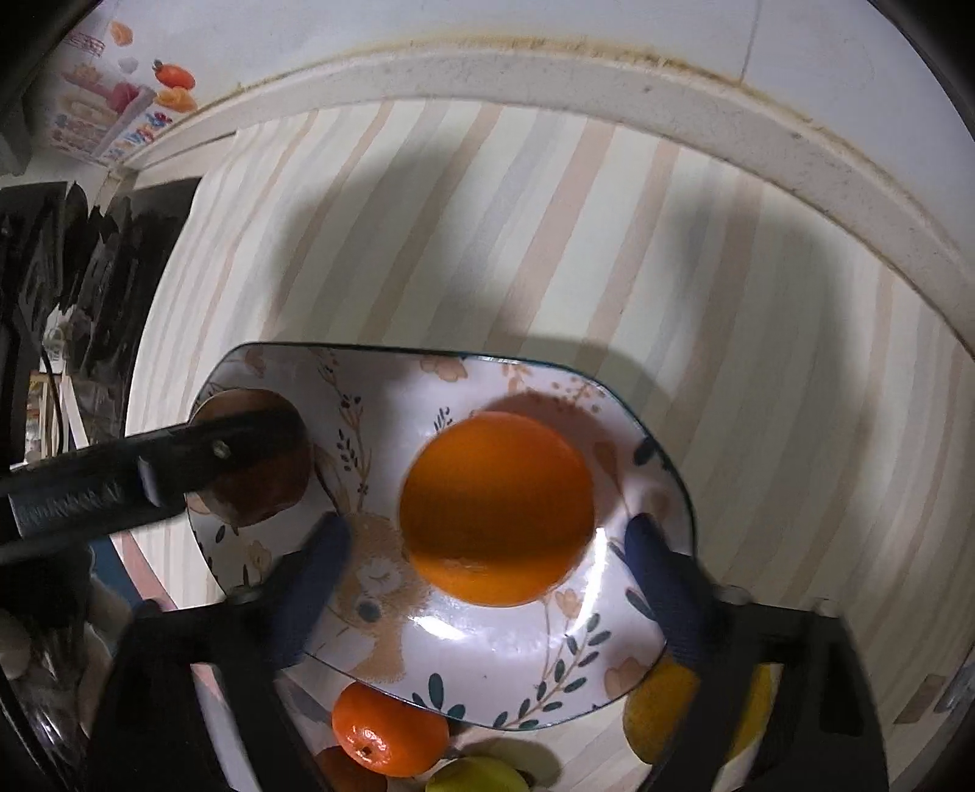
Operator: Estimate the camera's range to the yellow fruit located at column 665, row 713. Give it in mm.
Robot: 88 mm
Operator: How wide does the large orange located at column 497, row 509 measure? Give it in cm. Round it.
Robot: 6 cm
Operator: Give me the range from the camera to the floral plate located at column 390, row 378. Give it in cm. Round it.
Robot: 15 cm
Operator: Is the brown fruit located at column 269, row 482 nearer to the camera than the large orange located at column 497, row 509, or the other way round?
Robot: The large orange
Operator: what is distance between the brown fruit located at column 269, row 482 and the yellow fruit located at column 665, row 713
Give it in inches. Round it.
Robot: 7 in
